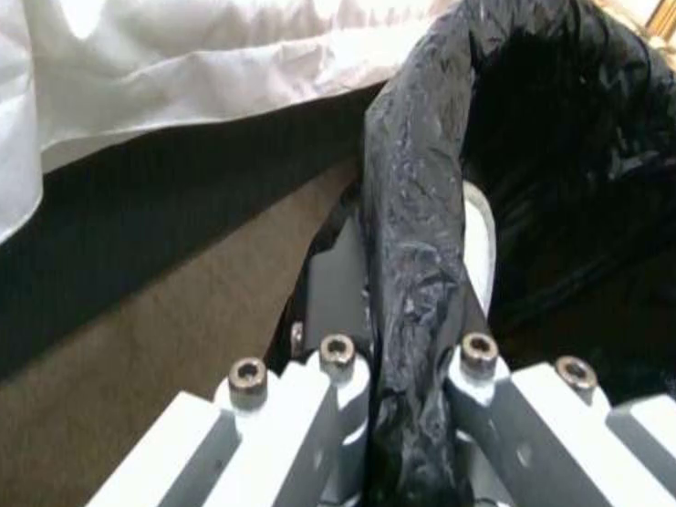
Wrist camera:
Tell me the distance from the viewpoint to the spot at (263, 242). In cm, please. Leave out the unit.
75.7

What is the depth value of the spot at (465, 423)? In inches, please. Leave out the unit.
3.5

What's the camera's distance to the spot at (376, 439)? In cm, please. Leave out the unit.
9.0

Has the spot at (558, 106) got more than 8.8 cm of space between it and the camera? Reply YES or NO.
YES

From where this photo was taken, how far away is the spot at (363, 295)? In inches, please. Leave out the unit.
4.2

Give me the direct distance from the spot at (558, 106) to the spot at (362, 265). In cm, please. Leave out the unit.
12.8

